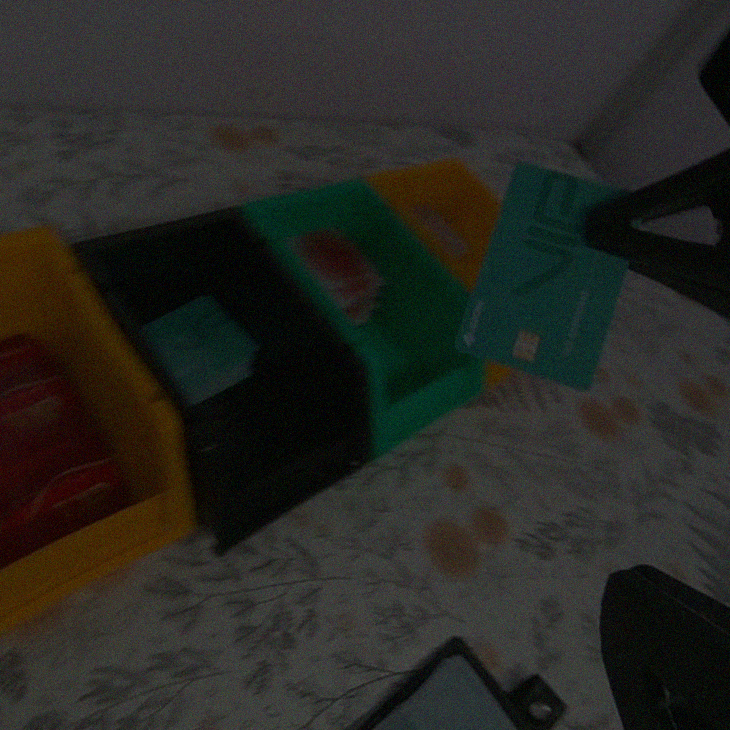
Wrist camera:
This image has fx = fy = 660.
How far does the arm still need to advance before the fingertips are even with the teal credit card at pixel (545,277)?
Around 18.0 centimetres forward.

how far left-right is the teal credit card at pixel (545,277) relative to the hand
9.9 centimetres to the right.

